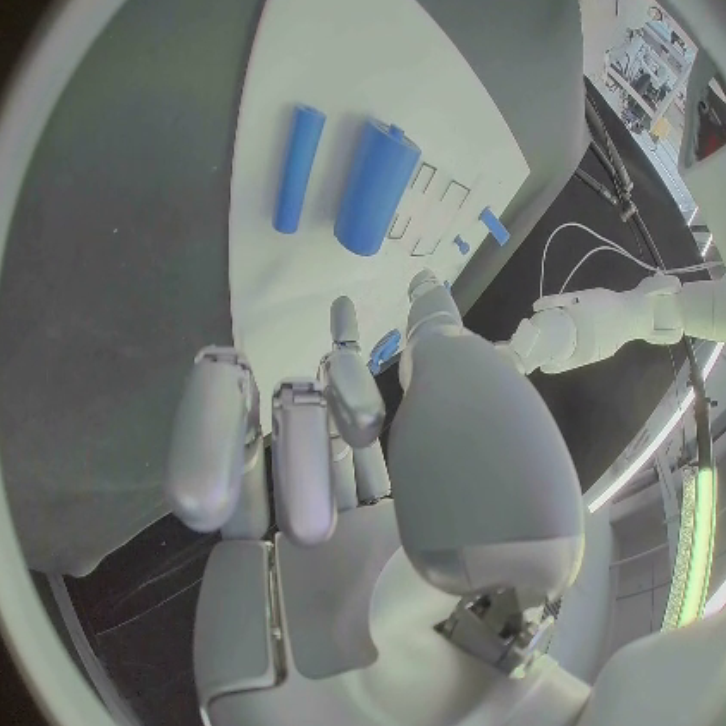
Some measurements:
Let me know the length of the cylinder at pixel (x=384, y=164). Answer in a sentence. Judging from the image, the cylinder at pixel (x=384, y=164) is about 6.5 centimetres long.
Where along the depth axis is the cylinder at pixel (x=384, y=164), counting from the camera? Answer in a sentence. From where the picture was taken, the cylinder at pixel (x=384, y=164) is about 10.3 centimetres away.
